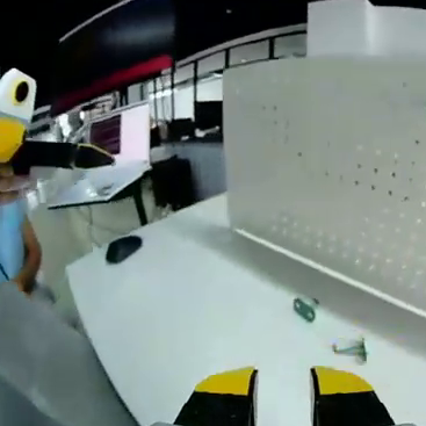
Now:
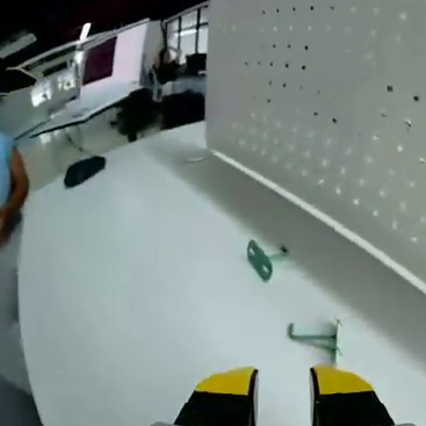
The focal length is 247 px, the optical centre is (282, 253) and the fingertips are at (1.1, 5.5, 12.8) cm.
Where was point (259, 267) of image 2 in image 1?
[304, 314]
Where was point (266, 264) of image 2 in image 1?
[310, 311]
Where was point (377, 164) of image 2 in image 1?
[369, 236]
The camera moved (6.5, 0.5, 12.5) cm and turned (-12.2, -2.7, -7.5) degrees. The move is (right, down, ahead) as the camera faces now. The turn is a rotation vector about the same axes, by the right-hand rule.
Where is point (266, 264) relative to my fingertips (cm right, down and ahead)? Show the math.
Same point in image 1: (310, 311)
Lens distortion: small
Corrected for the turn = (310, 311) rotated by (12.2, 2.7, 7.5) degrees = (317, 261)
Parallax in x = 317 - 266 = 51 px
Pixels from centre = 317 - 282 = 35 px
Depth = (focal length * move right - pixels from centre * move ahead) / parallax = (247 * 6.5 - 35 * 12.5) / 51 = (1605.5 - 437.5) / 51 = 1168 / 51 = 22.9 cm
Right of the camera = (x - centre x) * depth / focal length = (266 - 282) * 22.9 / 247 = -1.5 cm
Down from the camera = (y - centre y) * depth / focal length = (264 - 253) * 22.9 / 247 = 1.0 cm
Offset = (right, down, depth) - fingertips = (-1.5, 1.0, 22.9) - (1.1, 5.5, 12.8) = (-2.6, -4.5, 10.1) cm
Between the fingers? no
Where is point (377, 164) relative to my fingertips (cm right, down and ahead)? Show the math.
Same point in image 1: (369, 236)
Lens distortion: too large to triangulate
Depth by eye ~ 21.8 cm
Right of the camera ~ 9.3 cm
Down from the camera ~ -8.8 cm
Offset = (right, down, depth) - fingertips = (9.3, -8.8, 21.8) - (1.1, 5.5, 12.8) = (8.2, -14.3, 9.0) cm
Between the fingers? no
